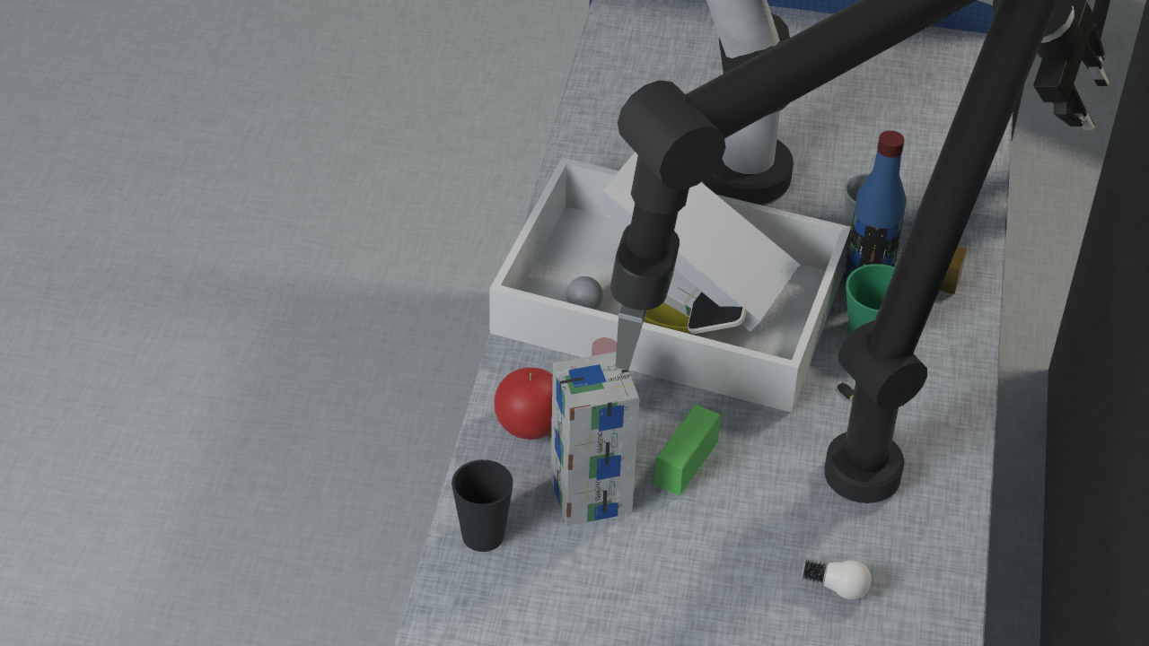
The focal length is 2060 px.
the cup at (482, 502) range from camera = 228 cm.
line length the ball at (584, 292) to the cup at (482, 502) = 34 cm.
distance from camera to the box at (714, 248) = 245 cm.
